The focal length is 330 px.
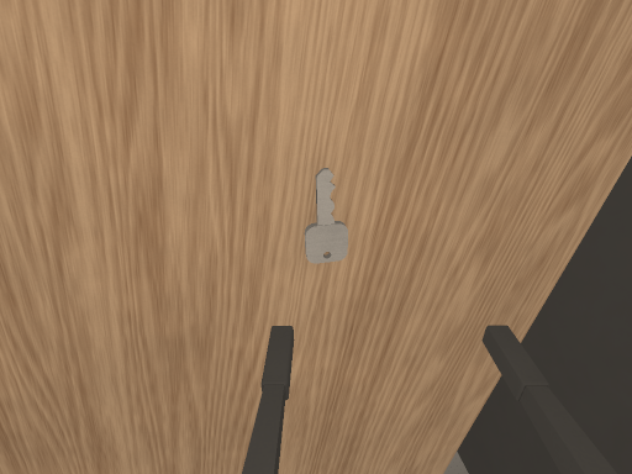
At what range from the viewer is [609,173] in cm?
17.5

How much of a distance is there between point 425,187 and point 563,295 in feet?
1.853

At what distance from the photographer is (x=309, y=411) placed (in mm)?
226

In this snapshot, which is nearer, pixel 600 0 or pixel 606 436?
pixel 600 0

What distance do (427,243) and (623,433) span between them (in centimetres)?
55.0

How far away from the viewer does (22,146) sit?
122 millimetres

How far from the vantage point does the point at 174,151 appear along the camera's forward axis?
5.21 inches

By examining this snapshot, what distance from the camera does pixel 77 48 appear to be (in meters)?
0.112

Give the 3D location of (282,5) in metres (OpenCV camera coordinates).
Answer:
(-0.012, -0.082, 0.116)

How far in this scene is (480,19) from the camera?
0.129 m

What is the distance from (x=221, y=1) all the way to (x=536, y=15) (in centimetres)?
12.3

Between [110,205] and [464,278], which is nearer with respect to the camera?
[110,205]

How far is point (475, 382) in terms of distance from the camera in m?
0.244

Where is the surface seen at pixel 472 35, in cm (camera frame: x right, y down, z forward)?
(6.3, -8.1, 13.1)

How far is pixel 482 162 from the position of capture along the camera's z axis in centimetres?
15.9

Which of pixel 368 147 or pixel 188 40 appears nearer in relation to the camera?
pixel 188 40

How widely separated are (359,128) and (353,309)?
0.100 m
